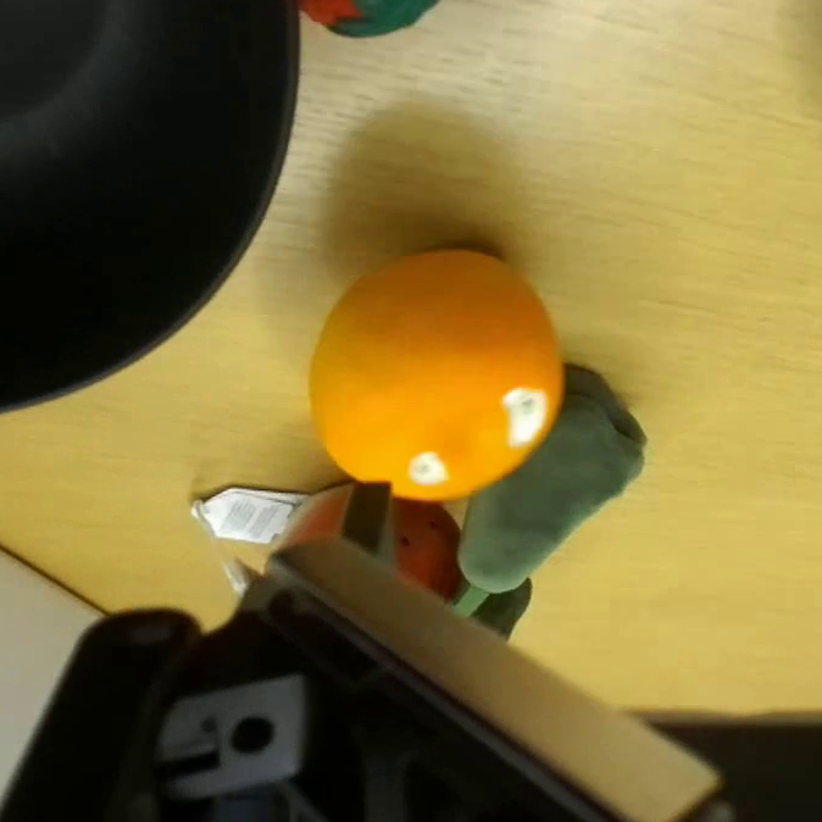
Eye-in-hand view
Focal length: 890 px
If the orange fruit at 439,356 tows the paper tag at 244,515 behind it, which way is the pair heading in the image, left or right?
right
Reading the picture as a north-up map, is the orange fruit at 439,356 further north than the paper tag at 244,515?
yes
If a fog effect that thickens with distance were added to this image, which of the orange fruit at 439,356 or the paper tag at 244,515 would stay more clearly visible?
the orange fruit
Moving straight at a fixed speed, which of the orange fruit at 439,356 or the paper tag at 244,515 would take the camera more seconds to touch?
the paper tag
Suppose the image were accidentally flipped left-to-right. On which side of centre would the paper tag at 244,515 then be, left or right?
right
